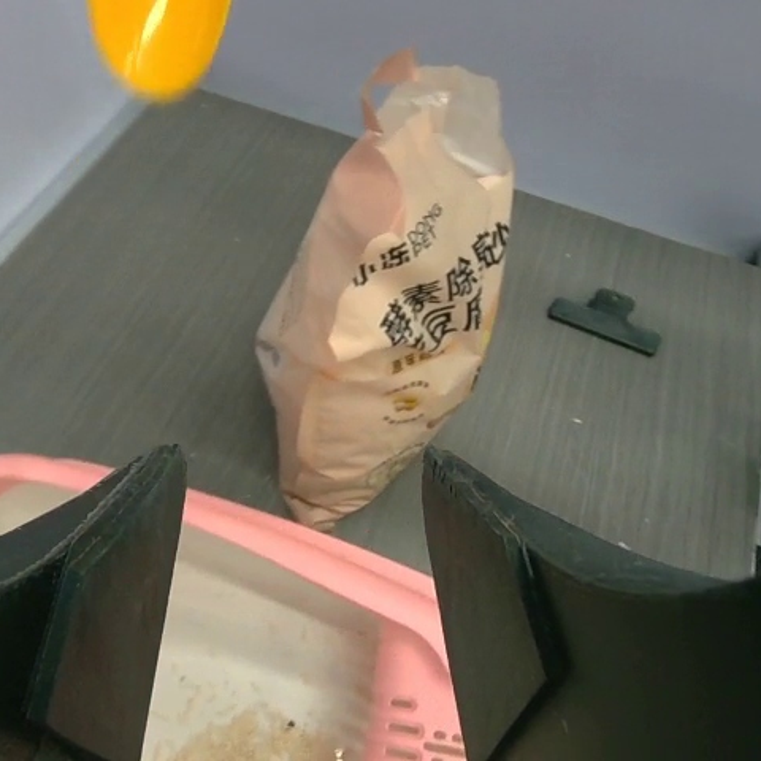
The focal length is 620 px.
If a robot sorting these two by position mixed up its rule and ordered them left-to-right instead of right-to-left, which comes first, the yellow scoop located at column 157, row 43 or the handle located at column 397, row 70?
the yellow scoop
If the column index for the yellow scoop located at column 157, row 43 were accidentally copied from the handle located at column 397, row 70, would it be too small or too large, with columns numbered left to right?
too large
